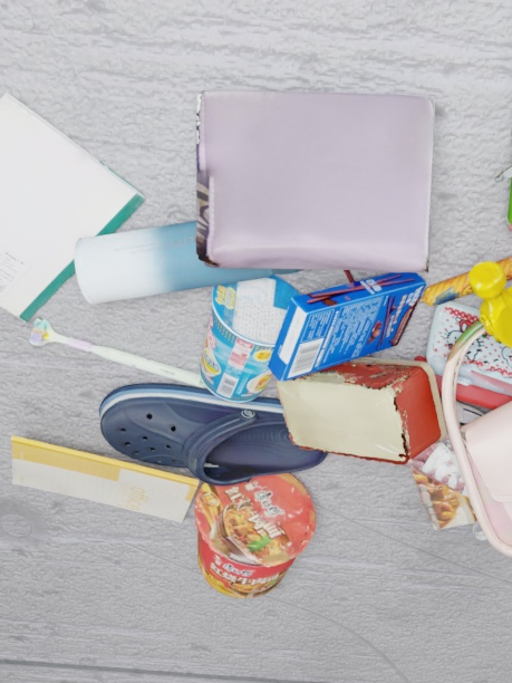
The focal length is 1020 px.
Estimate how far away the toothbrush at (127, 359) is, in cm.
107.5
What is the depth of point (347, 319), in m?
0.96
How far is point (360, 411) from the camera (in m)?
0.97
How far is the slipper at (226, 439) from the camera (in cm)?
110.8
